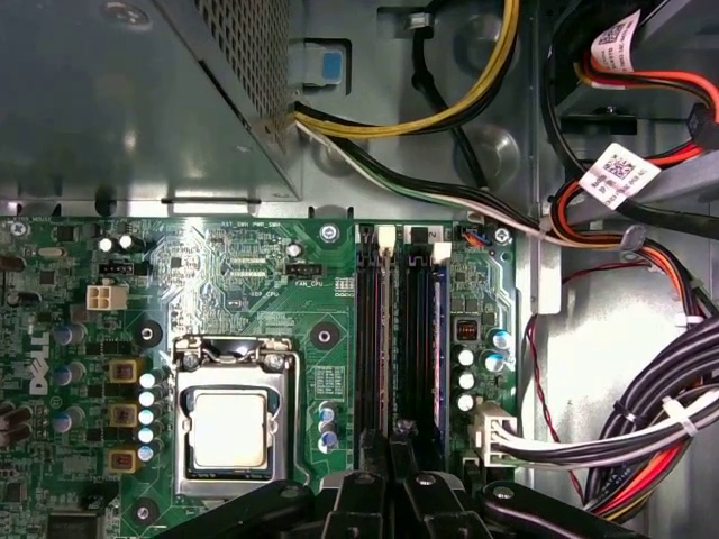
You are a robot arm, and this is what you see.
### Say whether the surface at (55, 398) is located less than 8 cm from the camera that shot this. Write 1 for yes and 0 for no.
0

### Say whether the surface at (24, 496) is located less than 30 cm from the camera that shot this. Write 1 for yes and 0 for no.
1

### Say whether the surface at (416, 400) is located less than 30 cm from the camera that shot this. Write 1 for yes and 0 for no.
1

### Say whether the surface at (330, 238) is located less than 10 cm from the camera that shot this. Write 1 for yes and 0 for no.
0

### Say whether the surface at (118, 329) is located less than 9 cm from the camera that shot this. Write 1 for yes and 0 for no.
0

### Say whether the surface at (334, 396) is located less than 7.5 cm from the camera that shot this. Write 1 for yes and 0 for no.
0

